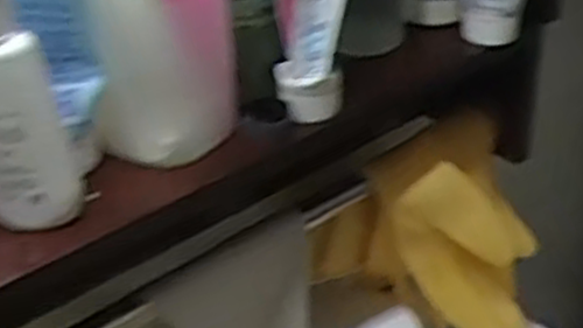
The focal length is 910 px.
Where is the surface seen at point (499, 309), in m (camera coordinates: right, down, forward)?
(0.149, 0.105, 0.649)

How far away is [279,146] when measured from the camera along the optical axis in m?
0.503

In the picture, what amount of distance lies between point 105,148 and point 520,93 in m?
0.293

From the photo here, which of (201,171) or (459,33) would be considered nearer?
(201,171)

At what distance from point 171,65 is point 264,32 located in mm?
61

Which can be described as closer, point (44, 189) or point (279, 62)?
point (44, 189)

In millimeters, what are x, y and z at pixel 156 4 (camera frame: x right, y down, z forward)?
(-61, -73, 422)

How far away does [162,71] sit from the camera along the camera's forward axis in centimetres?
46.4

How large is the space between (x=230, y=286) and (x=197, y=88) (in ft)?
0.417

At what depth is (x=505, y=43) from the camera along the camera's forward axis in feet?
1.884

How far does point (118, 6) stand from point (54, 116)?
0.060 m

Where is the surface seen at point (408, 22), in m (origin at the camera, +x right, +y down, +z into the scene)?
(0.075, -0.090, 0.579)

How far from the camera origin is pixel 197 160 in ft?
1.591

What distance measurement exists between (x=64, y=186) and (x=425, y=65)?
0.776 feet

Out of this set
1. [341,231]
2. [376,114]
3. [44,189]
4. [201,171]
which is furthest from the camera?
[341,231]

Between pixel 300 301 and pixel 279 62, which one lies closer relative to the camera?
pixel 279 62

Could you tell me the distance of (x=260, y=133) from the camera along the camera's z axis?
488mm

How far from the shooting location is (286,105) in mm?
493

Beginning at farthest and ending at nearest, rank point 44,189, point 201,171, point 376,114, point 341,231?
point 341,231 > point 376,114 > point 201,171 > point 44,189

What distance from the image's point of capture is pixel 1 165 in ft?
1.373

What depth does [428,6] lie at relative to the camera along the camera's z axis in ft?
1.893

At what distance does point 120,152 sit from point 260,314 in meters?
0.150

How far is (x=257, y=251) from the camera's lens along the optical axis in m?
0.550
